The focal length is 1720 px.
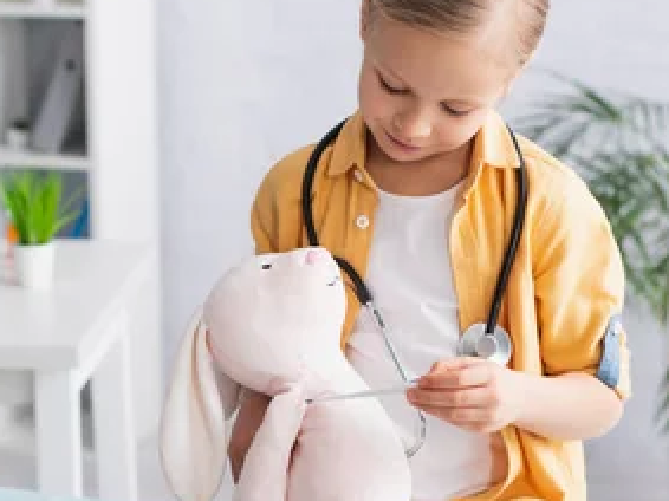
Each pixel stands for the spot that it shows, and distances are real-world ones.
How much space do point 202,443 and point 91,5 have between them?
6.85 ft

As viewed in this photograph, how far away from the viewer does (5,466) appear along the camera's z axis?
12.1ft

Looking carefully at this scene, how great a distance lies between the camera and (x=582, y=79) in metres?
3.57

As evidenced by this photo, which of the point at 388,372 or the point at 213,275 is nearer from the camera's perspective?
the point at 388,372

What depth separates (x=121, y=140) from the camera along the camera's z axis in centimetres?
373

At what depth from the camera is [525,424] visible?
1638mm

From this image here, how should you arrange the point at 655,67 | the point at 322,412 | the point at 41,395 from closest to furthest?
the point at 322,412
the point at 41,395
the point at 655,67

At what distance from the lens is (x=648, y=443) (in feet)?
12.0

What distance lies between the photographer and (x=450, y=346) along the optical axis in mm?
1676

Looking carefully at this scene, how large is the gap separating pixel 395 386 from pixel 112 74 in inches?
85.3

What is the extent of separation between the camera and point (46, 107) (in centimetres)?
379

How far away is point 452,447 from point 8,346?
69 centimetres

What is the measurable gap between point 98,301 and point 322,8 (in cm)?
149

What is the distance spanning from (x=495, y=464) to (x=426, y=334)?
0.15m

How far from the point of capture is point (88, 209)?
376 cm

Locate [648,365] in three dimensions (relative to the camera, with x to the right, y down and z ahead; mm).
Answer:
(657, 240, 3621)

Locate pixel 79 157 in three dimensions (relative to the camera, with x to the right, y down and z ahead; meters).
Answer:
(-0.55, -0.20, 3.71)

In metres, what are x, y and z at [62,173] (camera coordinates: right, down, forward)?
(-0.63, -0.18, 3.98)

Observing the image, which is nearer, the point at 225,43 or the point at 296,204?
the point at 296,204

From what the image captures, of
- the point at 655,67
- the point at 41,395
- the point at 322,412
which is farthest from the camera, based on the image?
the point at 655,67

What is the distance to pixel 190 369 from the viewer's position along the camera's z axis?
1646mm

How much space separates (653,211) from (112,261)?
4.54ft

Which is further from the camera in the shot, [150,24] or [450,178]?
[150,24]
